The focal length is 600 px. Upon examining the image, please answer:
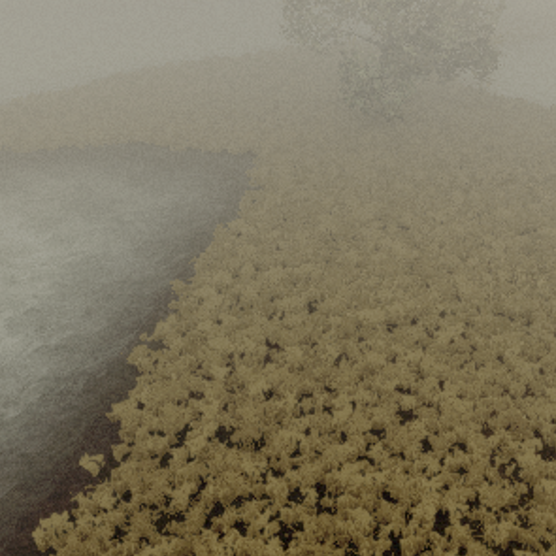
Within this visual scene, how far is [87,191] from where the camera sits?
28221 millimetres

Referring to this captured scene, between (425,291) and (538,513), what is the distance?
8403 mm

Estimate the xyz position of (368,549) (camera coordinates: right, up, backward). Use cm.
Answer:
(175, -506, -1118)

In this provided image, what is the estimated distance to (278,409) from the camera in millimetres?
14448

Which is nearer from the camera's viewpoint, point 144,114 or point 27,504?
point 27,504

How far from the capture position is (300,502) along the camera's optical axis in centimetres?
1245

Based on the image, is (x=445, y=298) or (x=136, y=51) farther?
(x=136, y=51)

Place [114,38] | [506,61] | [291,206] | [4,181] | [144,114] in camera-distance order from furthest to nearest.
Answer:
[114,38] > [506,61] > [144,114] > [4,181] > [291,206]

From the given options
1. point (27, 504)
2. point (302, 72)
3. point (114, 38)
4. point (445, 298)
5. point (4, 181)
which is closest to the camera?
point (27, 504)

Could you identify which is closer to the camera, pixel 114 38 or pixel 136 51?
pixel 136 51

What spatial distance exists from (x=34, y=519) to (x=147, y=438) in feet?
8.45

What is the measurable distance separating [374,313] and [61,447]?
329 inches

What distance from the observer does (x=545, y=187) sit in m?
24.3

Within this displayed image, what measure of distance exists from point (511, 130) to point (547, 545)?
85.2ft

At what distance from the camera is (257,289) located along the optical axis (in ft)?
61.8

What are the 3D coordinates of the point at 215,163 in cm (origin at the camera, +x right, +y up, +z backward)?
(-277, 564, -3048)

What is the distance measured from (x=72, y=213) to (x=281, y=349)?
13158 mm

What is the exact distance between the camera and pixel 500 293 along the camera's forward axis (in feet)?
58.9

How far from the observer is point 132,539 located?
12.0 meters
